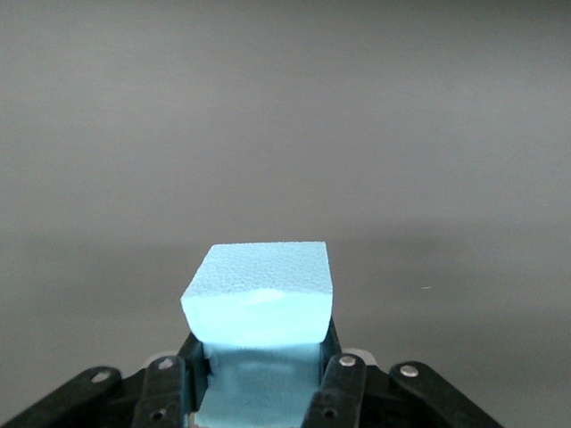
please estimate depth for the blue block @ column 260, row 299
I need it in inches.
Roughly 4.9 in.

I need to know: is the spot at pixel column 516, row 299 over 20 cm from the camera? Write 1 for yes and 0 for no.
1

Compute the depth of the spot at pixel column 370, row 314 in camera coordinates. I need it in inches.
Roughly 17.8 in.

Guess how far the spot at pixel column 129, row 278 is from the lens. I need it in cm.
Roughly 43.8 cm.

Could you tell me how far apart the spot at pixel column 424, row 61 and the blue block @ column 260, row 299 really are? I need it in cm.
Roughly 38.0 cm.

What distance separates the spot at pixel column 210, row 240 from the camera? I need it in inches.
Roughly 17.0 in.

